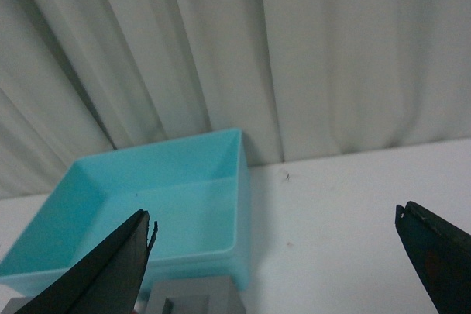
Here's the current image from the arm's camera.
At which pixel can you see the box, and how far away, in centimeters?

221,263, 34.8 centimetres

